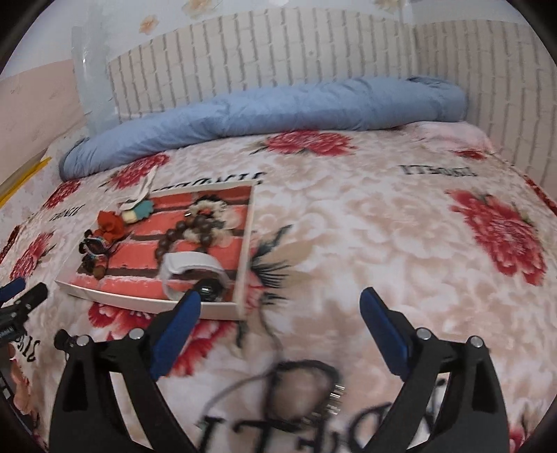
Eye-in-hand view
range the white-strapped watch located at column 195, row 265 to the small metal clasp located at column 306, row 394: 149 mm.
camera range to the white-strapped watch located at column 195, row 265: 179 mm.
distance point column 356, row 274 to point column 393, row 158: 394 mm.
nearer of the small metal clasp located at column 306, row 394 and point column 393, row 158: The small metal clasp located at column 306, row 394.
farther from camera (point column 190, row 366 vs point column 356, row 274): Point column 356, row 274.
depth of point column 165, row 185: 464 mm.
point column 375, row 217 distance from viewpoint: 296 mm.
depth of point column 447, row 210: 294 mm.
